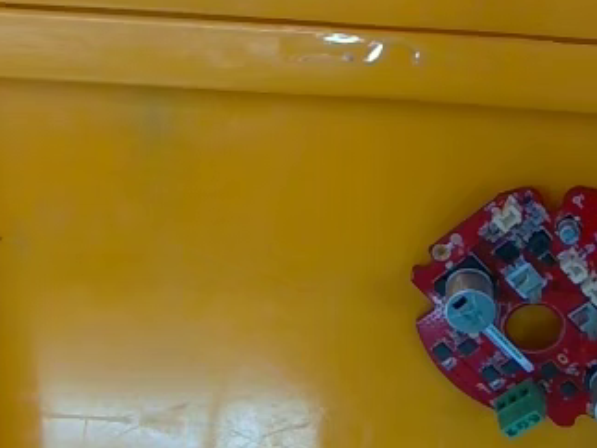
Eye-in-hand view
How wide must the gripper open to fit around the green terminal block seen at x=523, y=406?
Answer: Looks like 0.019 m.
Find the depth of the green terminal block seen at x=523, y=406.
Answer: Close to 0.253 m.
